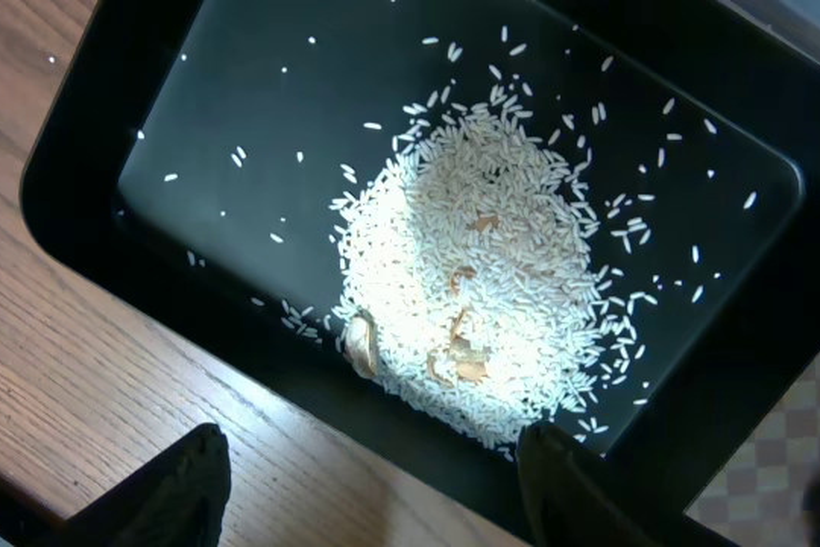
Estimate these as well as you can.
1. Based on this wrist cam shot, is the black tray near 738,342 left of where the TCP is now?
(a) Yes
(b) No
(b) No
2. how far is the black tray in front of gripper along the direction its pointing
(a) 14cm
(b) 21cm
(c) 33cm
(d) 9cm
(d) 9cm
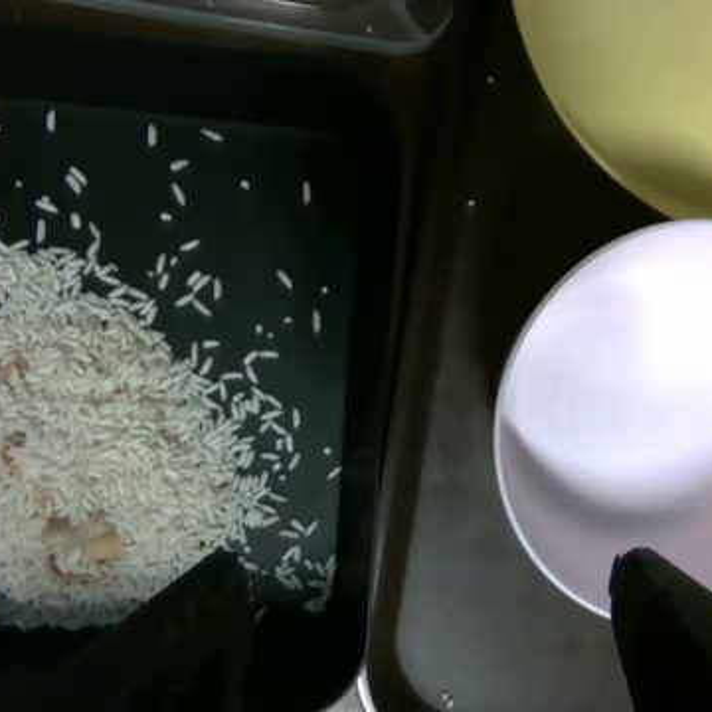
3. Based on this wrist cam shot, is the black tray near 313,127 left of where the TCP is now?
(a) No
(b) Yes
(b) Yes
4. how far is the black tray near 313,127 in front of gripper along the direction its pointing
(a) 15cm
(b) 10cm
(a) 15cm
